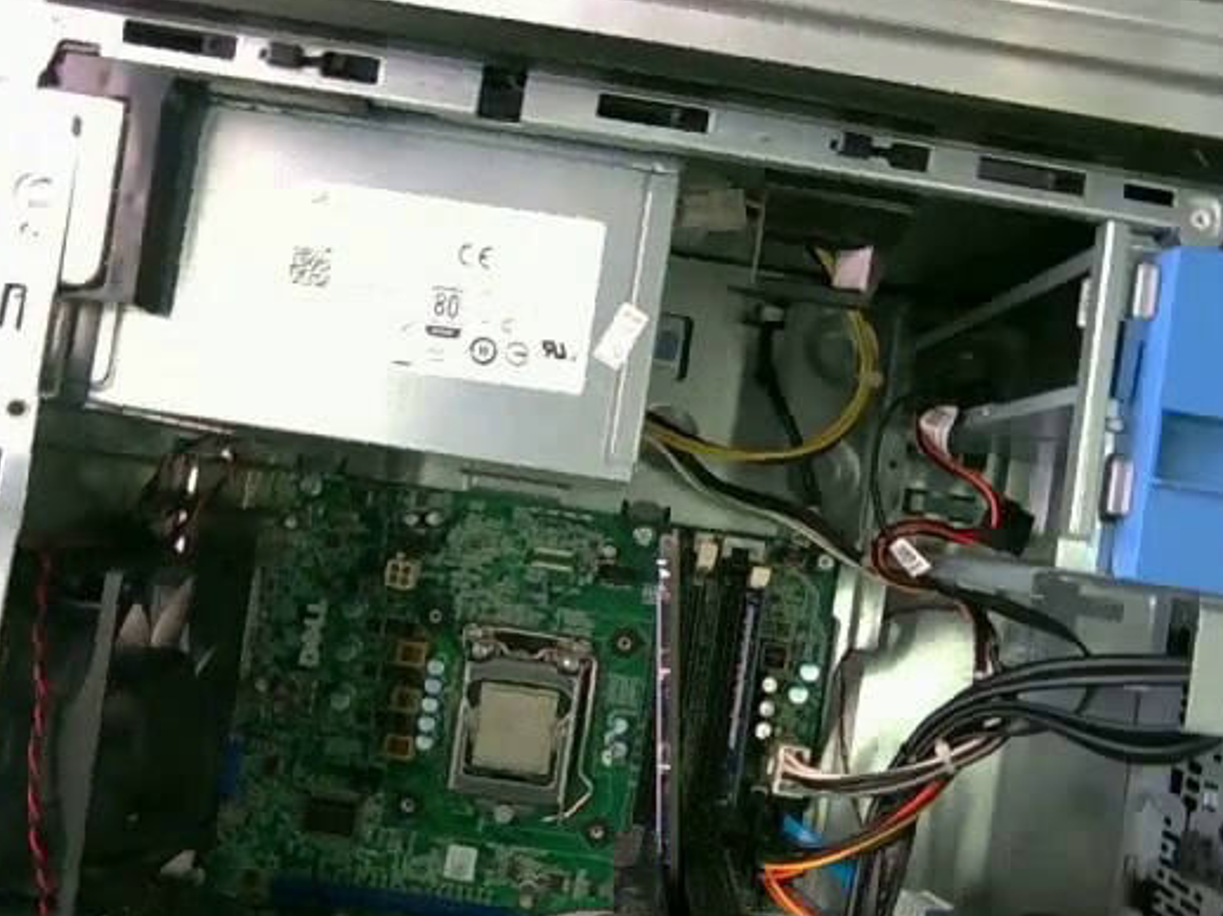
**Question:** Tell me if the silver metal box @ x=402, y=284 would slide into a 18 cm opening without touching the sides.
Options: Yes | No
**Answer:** Yes

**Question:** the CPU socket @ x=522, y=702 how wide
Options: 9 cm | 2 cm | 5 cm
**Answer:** 5 cm

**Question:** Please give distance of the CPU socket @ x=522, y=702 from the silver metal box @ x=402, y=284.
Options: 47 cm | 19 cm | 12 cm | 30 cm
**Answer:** 19 cm

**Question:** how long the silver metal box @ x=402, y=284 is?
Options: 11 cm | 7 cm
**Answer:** 11 cm

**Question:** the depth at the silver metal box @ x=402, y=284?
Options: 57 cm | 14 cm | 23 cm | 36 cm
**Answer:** 23 cm

